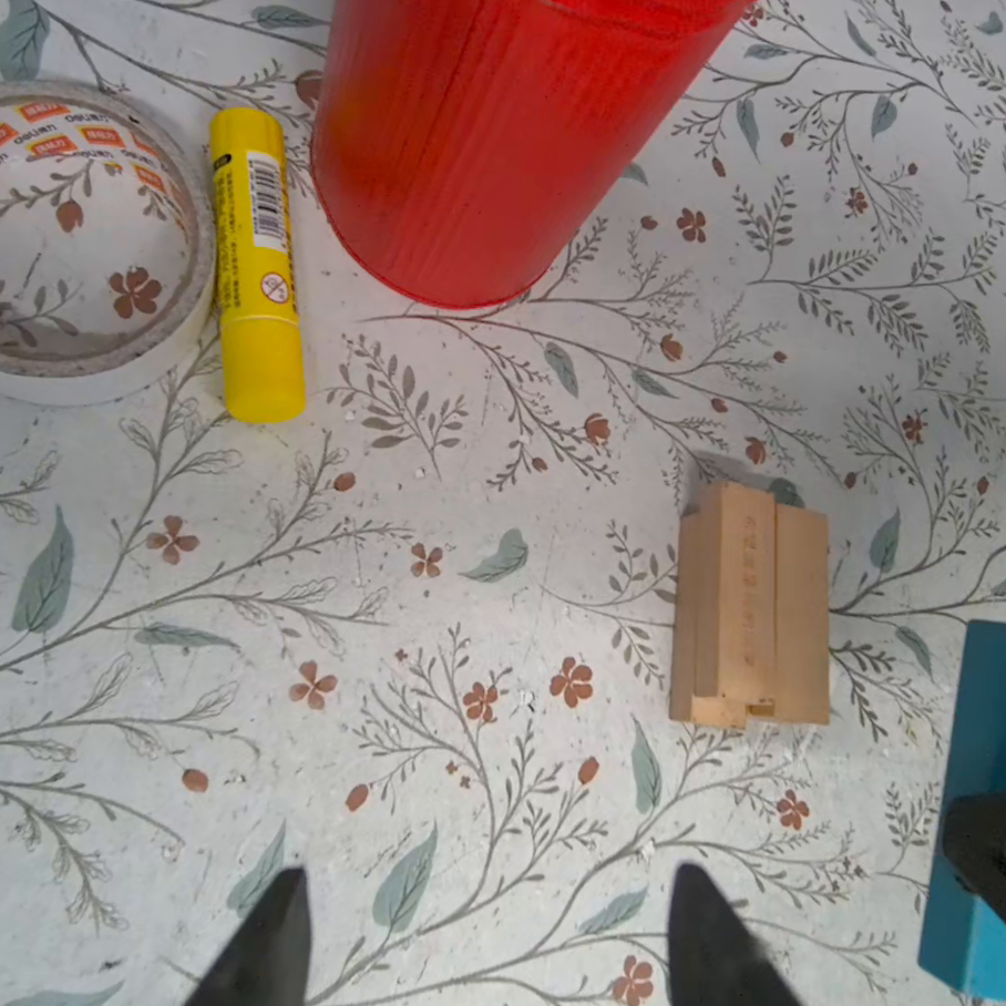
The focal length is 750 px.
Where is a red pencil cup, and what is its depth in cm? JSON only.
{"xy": [517, 72], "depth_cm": 18.4}
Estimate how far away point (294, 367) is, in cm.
24.2
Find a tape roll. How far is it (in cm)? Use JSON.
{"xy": [44, 238], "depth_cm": 24.5}
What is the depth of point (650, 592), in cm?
29.4
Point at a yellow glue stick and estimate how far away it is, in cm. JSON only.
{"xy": [257, 269], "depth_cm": 24.1}
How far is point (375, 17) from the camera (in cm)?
19.6
